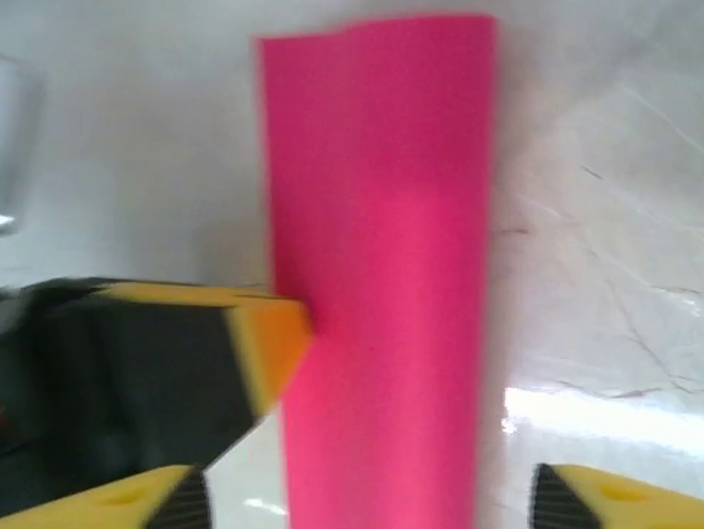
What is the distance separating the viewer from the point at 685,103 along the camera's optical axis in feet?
0.422

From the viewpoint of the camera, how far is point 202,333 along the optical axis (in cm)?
15.6

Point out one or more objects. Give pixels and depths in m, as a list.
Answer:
- paper (383,247): 0.162 m

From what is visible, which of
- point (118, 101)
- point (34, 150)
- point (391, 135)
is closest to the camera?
point (391, 135)

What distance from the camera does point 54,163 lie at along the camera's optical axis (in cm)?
23.9

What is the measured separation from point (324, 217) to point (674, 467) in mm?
123

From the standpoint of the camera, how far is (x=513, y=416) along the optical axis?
0.171m

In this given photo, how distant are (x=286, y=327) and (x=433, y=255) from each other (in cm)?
5.4

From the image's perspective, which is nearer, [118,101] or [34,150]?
[118,101]

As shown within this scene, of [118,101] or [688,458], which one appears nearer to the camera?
[688,458]

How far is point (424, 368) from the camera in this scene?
0.540ft

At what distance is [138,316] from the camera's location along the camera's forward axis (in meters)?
0.148

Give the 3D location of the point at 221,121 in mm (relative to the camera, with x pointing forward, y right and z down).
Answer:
(192, -44, -48)

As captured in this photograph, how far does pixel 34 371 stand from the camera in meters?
0.132

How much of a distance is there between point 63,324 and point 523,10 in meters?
0.139

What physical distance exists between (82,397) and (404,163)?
10.5cm

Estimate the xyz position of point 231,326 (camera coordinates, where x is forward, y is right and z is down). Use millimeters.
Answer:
(160, -34, 17)

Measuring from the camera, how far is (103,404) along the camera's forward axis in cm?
15.1
